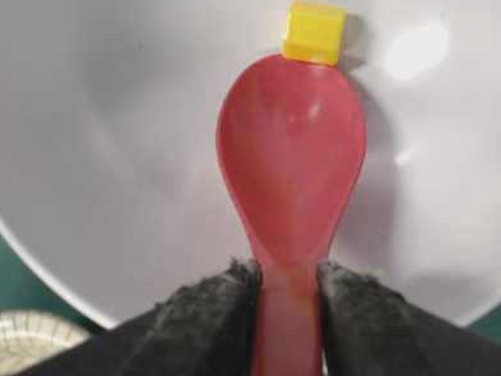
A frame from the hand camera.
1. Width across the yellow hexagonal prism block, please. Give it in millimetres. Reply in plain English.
The estimated width of the yellow hexagonal prism block is 14 mm.
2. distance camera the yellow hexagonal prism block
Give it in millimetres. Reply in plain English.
The camera's distance to the yellow hexagonal prism block comes out to 209 mm.
